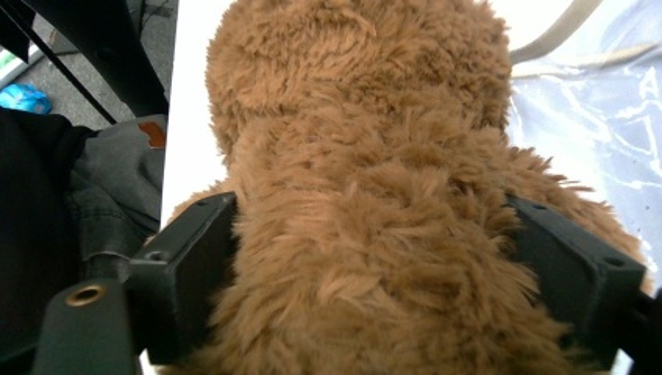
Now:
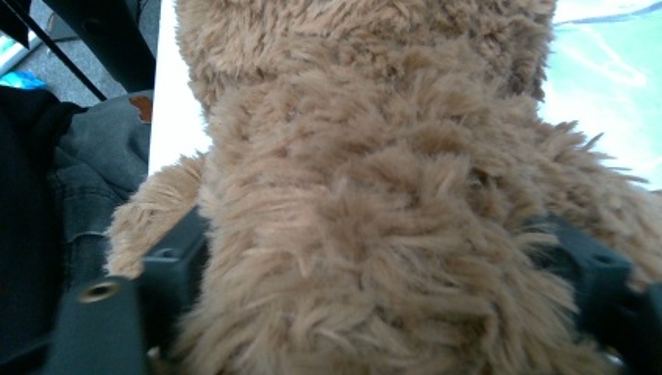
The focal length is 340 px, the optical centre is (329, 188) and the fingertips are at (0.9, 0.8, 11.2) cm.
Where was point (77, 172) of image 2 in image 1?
[91, 195]
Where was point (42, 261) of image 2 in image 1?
[61, 279]
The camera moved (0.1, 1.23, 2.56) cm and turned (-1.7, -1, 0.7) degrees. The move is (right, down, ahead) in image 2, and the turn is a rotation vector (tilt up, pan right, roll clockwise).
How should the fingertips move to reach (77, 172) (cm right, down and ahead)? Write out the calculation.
Same point in image 1: (91, 195)
Lens distortion: small
Without the rotation = (91, 195) rotated by (1.7, 1, -0.7) degrees = (100, 188)
Shift in x = 100 - 77 = 23 px
Pixels from centre = 100 - 329 = -229 px
Depth = (focal length * move right - pixels from centre * move ahead) / shift = (340 * 0.1 - (-229) * 2.56) / 23 = (34 - (-586.24)) / 23 = 620.24 / 23 = 27.0 cm
Right of the camera ~ -20.3 cm
Down from the camera ~ -1.3 cm
Offset = (right, down, depth) - fingertips = (-20.3, -1.3, 27.0) - (0.9, 0.8, 11.2) = (-21.2, -2.1, 15.8) cm
Between the fingers? no
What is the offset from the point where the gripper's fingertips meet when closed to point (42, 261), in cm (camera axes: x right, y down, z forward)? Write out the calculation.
Same point in image 1: (61, 279)
Lens distortion: small
Without the rotation = (61, 279) rotated by (1.7, 1, -0.7) degrees = (73, 270)
Shift in x = 73 - 42 = 31 px
Pixels from centre = 73 - 329 = -256 px
Depth = (focal length * move right - pixels from centre * move ahead) / shift = (340 * 0.1 - (-256) * 2.56) / 31 = (34 - (-655.36)) / 31 = 689.36 / 31 = 22.2 cm
Right of the camera ~ -19.0 cm
Down from the camera ~ 4.8 cm
Offset = (right, down, depth) - fingertips = (-19.0, 4.8, 22.2) - (0.9, 0.8, 11.2) = (-19.9, 4.0, 11.0) cm
Between the fingers? no
